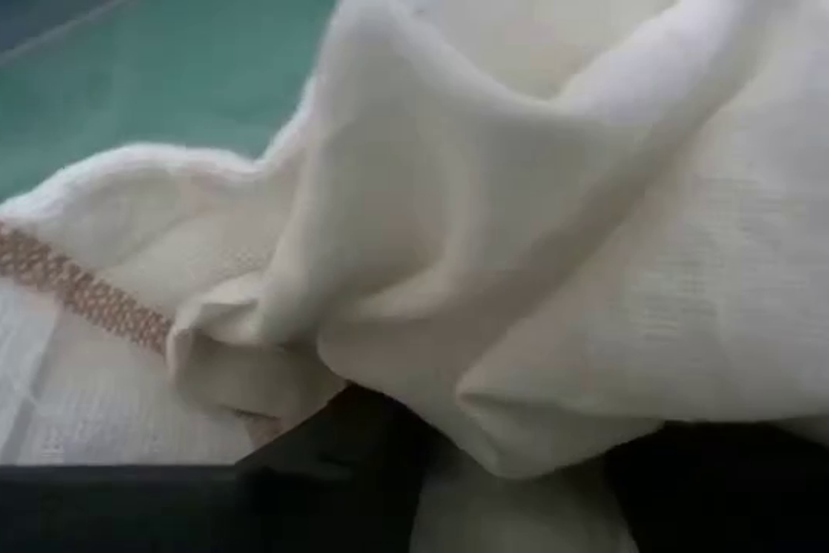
How much should the hand move in the plane normal to the approach direction to point right at the white towels at x=581, y=231? No need to be exact. Answer in a sentence.
Answer:
The alignment correction needed for the white towels at x=581, y=231 in the gripper frame is 0 cm to the right and 4 cm up.
Say the depth of the white towels at x=581, y=231. No need to be exact. Answer in a sentence.
Answer:
The distance from the camera to the white towels at x=581, y=231 is 6 cm.
